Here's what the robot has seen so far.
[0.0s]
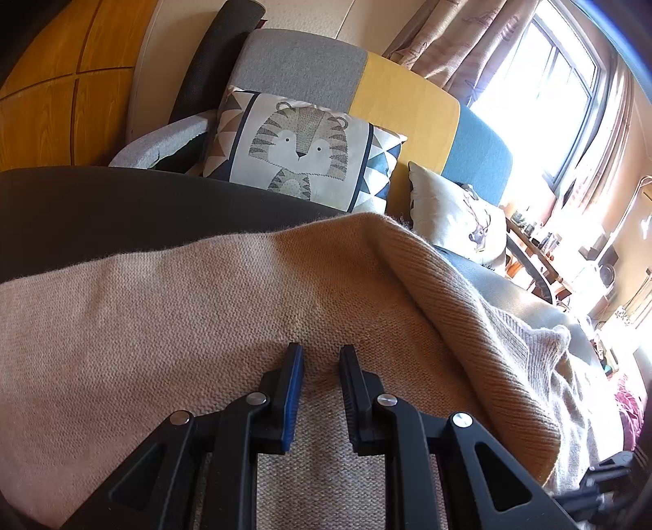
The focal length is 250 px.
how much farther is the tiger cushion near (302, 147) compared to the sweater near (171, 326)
441 mm

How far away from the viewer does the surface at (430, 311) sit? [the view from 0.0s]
144 mm

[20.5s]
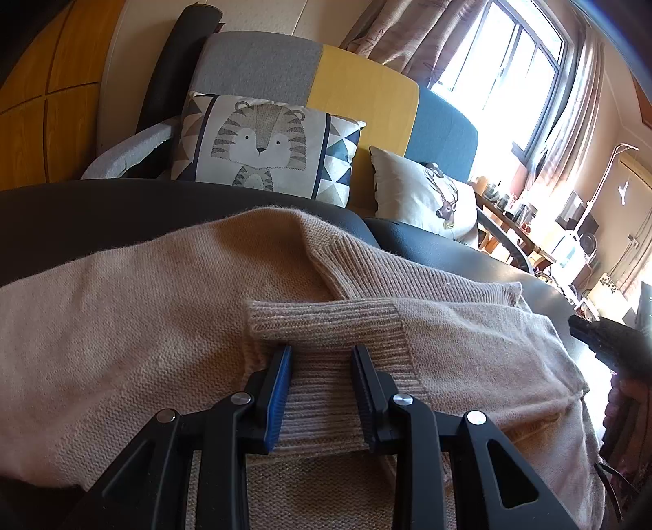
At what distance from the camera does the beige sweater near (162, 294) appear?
119 mm

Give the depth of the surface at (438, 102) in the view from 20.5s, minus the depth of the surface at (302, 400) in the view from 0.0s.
594 mm

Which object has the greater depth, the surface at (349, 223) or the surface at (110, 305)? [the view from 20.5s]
The surface at (349, 223)

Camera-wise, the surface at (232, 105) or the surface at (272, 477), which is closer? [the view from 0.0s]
The surface at (272, 477)

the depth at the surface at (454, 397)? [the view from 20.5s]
116 mm

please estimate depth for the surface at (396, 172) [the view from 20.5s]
682 mm

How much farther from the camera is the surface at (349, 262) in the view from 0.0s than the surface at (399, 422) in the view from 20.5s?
93 mm

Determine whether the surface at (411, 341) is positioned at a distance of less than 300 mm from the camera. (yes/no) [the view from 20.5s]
Yes

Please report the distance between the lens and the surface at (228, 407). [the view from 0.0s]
70 mm

